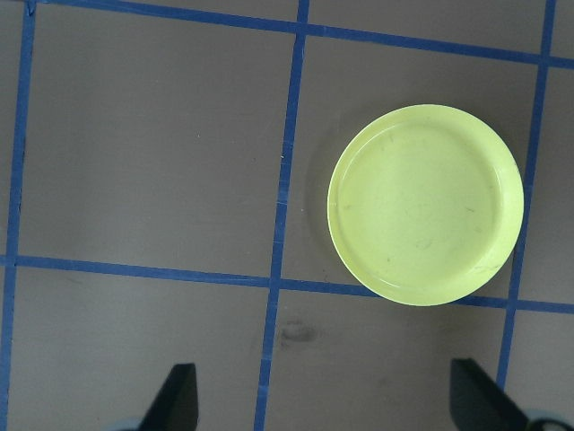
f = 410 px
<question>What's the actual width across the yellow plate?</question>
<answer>18.6 cm.</answer>
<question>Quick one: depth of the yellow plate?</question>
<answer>39.4 cm.</answer>
